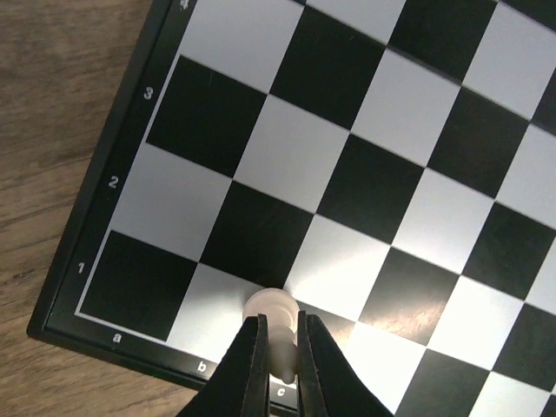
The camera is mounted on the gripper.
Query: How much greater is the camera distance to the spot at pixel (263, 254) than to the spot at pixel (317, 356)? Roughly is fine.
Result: About 6 centimeters.
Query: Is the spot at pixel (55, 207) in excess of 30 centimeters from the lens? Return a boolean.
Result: False
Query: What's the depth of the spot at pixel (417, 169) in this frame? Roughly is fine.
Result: About 12 centimeters.
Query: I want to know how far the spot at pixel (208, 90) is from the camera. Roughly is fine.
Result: About 11 centimeters.
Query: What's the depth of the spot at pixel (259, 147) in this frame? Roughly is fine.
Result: About 12 centimeters.
